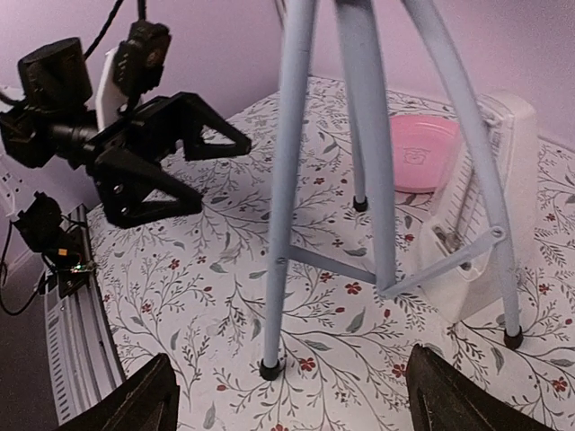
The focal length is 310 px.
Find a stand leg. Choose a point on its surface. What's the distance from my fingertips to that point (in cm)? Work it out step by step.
Where the fingertips would meet: pixel (293, 370), depth: about 9.3 cm
Stand leg: pixel (296, 57), depth: about 12.2 cm
Forward = object depth - fingertip depth = 12.2 - 9.3 = 2.9 cm
Right of the fingertips: about 0.2 cm
Down from the fingertips: about -12.0 cm
Total distance = sqrt(forward^2 + right^2 + down^2) = sqrt(2.9^2 + 0.2^2 + (-12.0)^2) = 12.3 cm
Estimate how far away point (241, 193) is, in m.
0.50
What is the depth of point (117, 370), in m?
0.31
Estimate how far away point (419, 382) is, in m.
0.09
